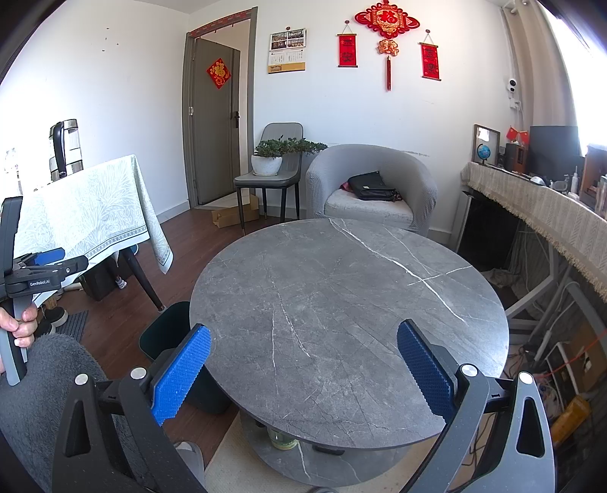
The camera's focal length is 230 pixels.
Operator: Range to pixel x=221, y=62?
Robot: The depth is 1915 mm.
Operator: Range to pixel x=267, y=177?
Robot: The depth is 1508 mm.
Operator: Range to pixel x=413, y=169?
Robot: The depth is 1194 mm.
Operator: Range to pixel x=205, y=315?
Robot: The depth is 262 mm.
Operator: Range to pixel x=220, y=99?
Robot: The depth is 2176 mm.
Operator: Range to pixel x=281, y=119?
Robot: The depth is 1637 mm.
